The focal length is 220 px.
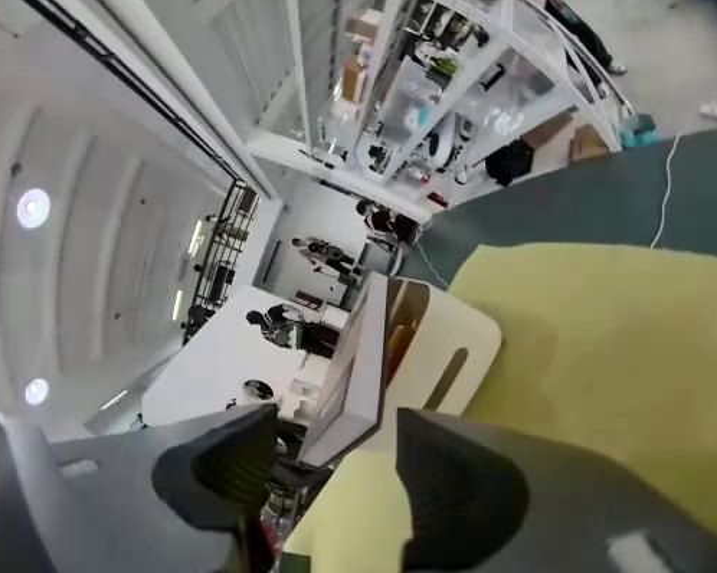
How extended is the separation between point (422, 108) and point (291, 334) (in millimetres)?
2460

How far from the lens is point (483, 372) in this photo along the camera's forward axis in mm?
206

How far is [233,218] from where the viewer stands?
4.63 meters

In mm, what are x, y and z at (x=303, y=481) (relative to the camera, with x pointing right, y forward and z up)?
(-331, 1066, -1265)

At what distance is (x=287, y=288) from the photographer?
5487 mm

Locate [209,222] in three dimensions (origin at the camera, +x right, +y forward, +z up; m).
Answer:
(-5.216, 6.548, 2.372)

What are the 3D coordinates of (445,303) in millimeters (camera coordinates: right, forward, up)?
(83, 201, -15)

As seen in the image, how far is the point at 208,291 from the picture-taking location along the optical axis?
4.56 m

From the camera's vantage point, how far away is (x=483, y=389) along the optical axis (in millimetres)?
230

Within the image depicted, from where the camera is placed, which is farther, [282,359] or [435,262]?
[282,359]

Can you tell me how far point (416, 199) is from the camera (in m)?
2.41

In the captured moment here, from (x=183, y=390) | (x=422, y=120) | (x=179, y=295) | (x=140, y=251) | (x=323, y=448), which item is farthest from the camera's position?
(x=179, y=295)

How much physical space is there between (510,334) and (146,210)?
281.48 inches

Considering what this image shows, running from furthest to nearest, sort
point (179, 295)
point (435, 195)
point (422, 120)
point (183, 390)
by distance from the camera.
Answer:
point (179, 295) → point (183, 390) → point (435, 195) → point (422, 120)

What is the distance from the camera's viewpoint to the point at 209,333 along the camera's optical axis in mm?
3015

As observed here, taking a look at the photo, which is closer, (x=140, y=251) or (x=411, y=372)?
(x=411, y=372)

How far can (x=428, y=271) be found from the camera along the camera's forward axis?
212.8cm

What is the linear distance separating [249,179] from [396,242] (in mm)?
2561

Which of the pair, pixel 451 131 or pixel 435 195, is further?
pixel 435 195

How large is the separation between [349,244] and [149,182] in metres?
5.55

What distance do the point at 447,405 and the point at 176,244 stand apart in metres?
8.32

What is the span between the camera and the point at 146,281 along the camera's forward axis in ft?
15.61

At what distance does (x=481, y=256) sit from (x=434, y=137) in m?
1.54
